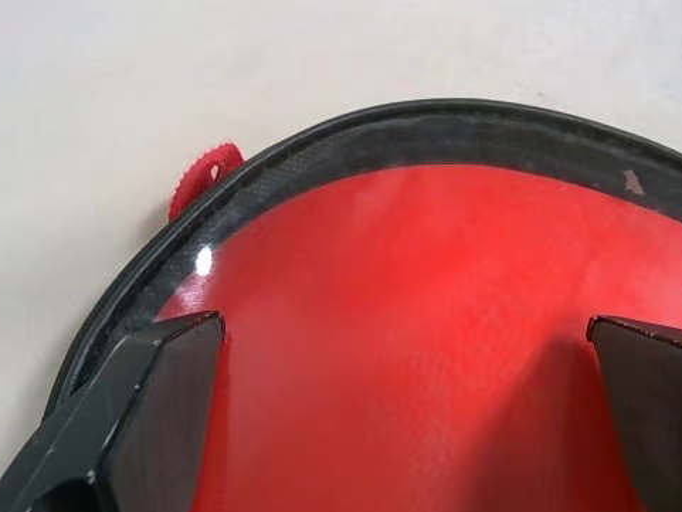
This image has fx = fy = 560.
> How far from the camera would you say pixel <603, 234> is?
127 mm
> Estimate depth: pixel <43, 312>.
113 mm
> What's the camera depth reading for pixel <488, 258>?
120 mm
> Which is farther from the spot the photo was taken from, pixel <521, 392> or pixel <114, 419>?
Pixel <521, 392>
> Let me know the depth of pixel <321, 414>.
97 mm
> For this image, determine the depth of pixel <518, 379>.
104 mm
